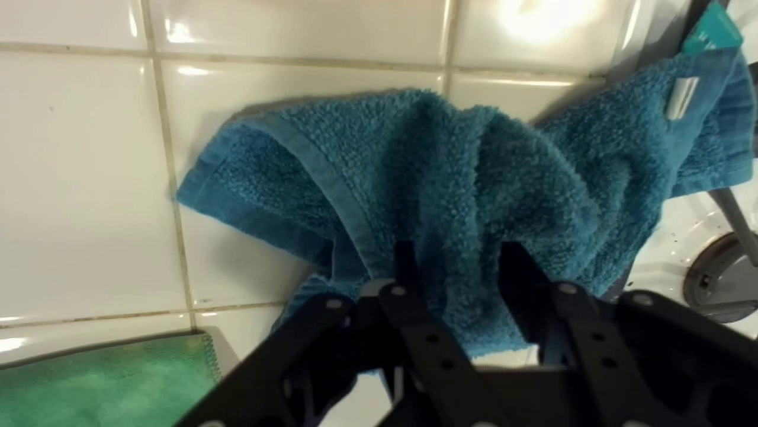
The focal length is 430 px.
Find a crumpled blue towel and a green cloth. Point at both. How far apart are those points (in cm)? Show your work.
Crumpled blue towel: at (522, 172), depth: about 15.9 cm
Green cloth: at (113, 386), depth: about 19.4 cm
Gap in the image plane: about 19.4 cm
Depth gap = 19.4 - 15.9 = 3.5 cm
Total distance = sqrt(gap in the image plane^2 + depth gap^2) = sqrt(19.4^2 + 3.5^2) = 19.7 cm
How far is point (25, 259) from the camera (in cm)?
16.9
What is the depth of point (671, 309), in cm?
11.4
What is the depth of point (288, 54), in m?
0.165
